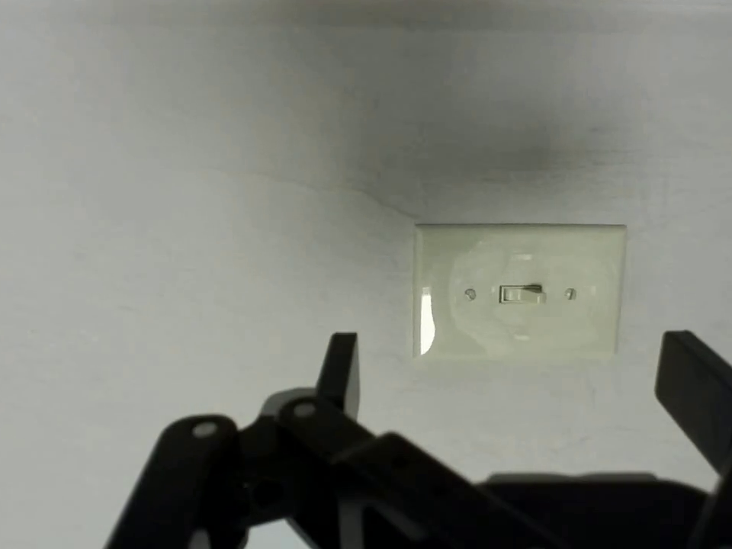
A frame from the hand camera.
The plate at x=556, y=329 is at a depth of 33 centimetres.
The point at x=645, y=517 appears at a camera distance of 8 centimetres.
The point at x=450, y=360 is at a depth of 33 centimetres.
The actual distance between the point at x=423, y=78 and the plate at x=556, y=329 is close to 16 centimetres.
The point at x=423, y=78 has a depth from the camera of 30 centimetres.
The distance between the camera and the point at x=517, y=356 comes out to 33 centimetres.
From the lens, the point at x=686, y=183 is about 31 centimetres away.
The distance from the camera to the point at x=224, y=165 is 31 centimetres.
